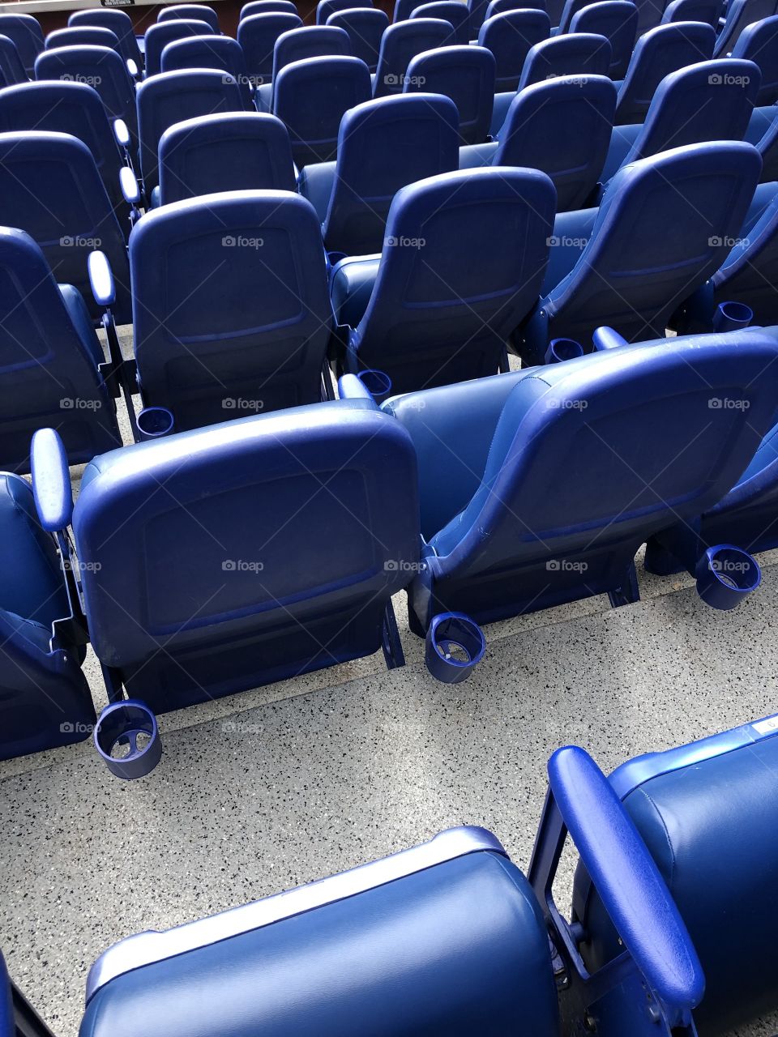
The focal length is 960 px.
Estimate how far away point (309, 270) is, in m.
1.821
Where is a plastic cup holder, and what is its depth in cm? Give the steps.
Pixel: (129, 739)
Edge pixels: (121, 702), (136, 777)
Span in pixels = √((136 - 121)² + (777 - 702)²) = 76 px
True span ≈ 12.0 cm
Depth = focal length · true span / span in pixels = 960 · 12.0 / 76 = 151.6 cm
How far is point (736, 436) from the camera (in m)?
1.367
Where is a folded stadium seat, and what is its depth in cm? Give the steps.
Pixel: (633, 247)
Edge pixels: (521, 355), (753, 147)
Span in pixels = √((753 - 521)² + (355 - 147)²) = 312 px
True span ≈ 64.8 cm
Depth = focal length · true span / span in pixels = 960 · 64.8 / 312 = 199.4 cm
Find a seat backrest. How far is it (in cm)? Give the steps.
Pixel: (247, 548)
Edge pixels: (89, 622), (413, 469)
Span in pixels = √((413 - 89)² + (622 - 469)²) = 358 px
True span ≈ 46.6 cm
Depth = focal length · true span / span in pixels = 960 · 46.6 / 358 = 125.0 cm
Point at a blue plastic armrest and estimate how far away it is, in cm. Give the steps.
Pixel: (626, 878)
Edge pixels: (559, 750), (692, 1007)
Span in pixels = √((692 - 559)² + (1007 - 750)²) = 289 px
True span ≈ 28.0 cm
Depth = focal length · true span / span in pixels = 960 · 28.0 / 289 = 93.0 cm
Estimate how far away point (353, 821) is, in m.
1.534
